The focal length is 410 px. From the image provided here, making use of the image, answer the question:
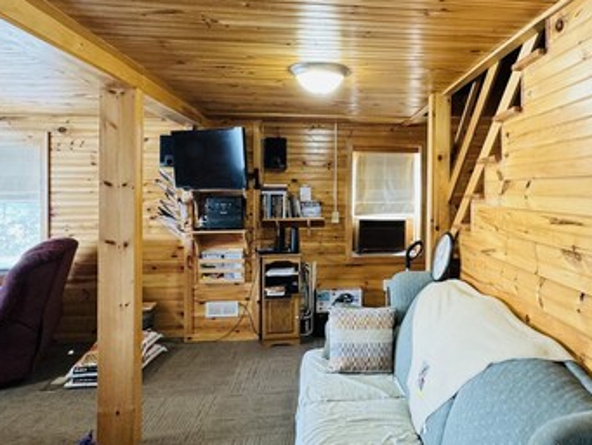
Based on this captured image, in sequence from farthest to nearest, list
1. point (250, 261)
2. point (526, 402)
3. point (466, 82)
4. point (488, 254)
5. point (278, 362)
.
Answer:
point (250, 261) > point (278, 362) > point (466, 82) > point (488, 254) > point (526, 402)

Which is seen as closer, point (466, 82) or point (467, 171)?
point (466, 82)

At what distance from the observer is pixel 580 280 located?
1278 mm

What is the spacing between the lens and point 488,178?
2142 mm

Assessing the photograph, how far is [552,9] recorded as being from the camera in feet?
4.57

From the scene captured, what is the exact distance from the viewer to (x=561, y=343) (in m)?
1.43

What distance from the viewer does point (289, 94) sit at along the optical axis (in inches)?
138

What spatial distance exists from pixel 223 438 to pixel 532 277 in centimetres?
213

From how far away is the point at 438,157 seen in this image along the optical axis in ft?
9.58

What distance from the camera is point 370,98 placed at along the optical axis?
11.1ft

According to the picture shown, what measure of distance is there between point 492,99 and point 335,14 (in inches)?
58.8

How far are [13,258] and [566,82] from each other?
550 cm

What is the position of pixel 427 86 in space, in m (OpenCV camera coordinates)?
(0.99, -1.01, 2.84)

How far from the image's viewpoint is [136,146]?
105 inches

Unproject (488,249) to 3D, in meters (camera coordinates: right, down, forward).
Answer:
(1.09, 0.15, 2.14)

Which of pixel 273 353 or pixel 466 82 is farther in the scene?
pixel 273 353

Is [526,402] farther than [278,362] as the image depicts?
No

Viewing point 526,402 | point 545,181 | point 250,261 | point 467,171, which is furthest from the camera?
point 250,261

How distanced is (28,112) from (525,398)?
17.0 feet

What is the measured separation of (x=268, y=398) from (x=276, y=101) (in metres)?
2.46

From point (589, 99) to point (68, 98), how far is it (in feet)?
13.8

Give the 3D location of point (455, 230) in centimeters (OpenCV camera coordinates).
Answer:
(113, 5, 270)

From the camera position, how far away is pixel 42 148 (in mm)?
4956
